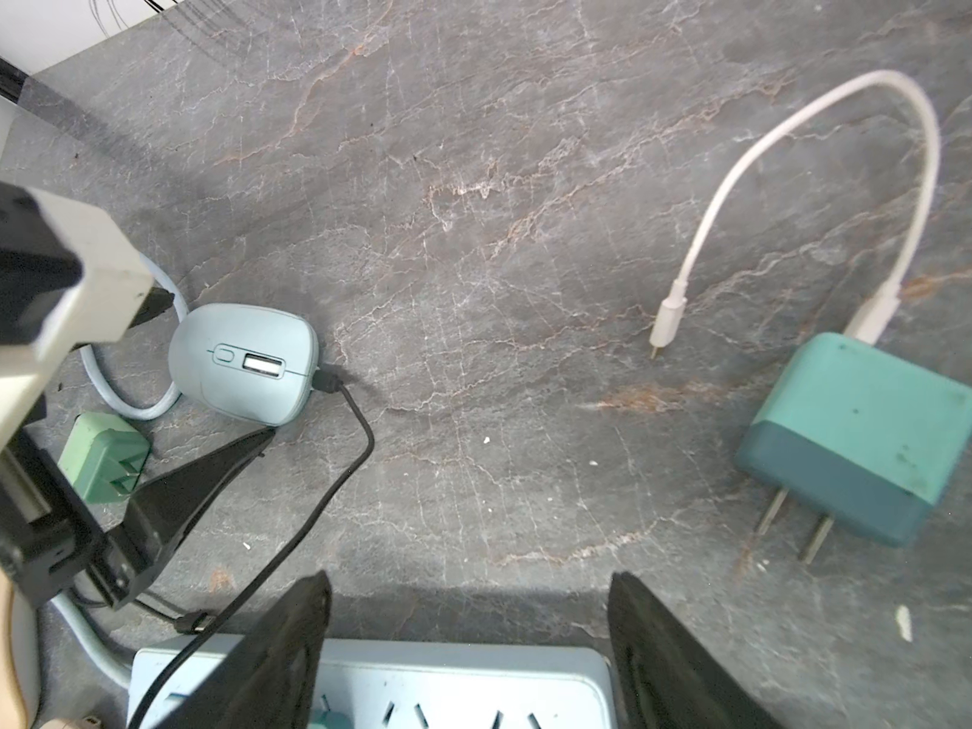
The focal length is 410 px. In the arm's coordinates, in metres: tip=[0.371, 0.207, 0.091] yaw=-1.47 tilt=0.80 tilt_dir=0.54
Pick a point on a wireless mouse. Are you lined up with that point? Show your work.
Wireless mouse: pixel (243, 353)
Where the gripper would land if lowered vertically: (547, 543)
Offset right in the picture ≈ -0.147 m
Offset up in the picture ≈ 0.080 m
Picture right, in the arm's axes = (cos(yaw), sin(yaw)) = (cos(-1.47), sin(-1.47)) = (0.101, -0.995)
Picture up, in the arm's axes = (-sin(yaw), cos(yaw)) = (0.995, 0.101)
Move = offset right * picture right + offset up * picture up = -0.147 * (0.101, -0.995) + 0.080 * (0.995, 0.101) = (0.065, 0.154) m
Target = tip + move = (0.371, 0.207) + (0.065, 0.154) = (0.436, 0.361) m
Length of the move = sqrt(0.065^2 + 0.154^2) = 0.167 m
Lined up (within 0.02 m)? 0.167 >= 0.02, so no
